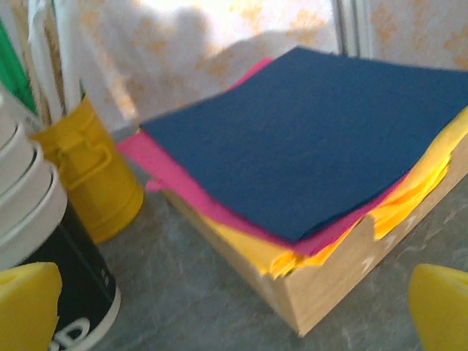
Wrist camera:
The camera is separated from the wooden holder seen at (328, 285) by 18.8 cm.
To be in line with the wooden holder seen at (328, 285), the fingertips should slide 5.1 cm right.
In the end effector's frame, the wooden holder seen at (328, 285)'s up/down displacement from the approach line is 7.6 cm down.
